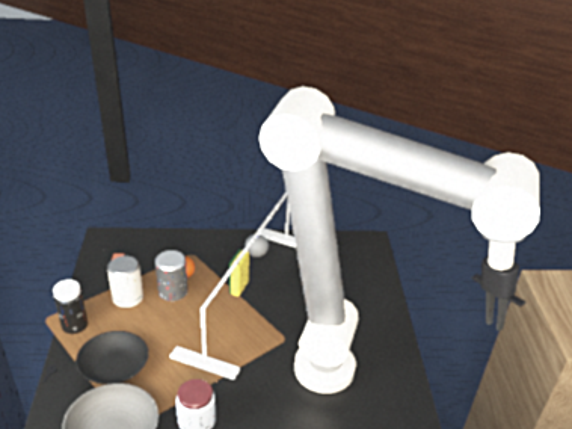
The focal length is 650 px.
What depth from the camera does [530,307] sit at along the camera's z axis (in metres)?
1.870

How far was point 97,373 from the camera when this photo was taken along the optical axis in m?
1.423

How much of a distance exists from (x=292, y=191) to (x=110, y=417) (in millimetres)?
616

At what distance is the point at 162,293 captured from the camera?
1618 mm

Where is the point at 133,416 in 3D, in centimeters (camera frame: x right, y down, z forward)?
(-31.8, 42.0, 133.3)

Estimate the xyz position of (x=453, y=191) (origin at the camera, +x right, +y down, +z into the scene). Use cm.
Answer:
(27.8, -3.9, 107.4)

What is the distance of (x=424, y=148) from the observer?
1089 mm

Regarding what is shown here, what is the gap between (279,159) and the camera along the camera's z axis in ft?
3.674

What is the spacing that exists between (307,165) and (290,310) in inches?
23.91

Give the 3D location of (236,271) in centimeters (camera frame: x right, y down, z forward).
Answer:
(-11.6, 13.3, 151.8)

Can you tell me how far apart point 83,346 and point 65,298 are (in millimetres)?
116

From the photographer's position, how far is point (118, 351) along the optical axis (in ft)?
4.853

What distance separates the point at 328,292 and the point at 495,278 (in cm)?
32.4

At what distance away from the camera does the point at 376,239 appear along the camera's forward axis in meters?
1.881

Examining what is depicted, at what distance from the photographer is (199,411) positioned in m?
1.266

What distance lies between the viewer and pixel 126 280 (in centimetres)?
154.8
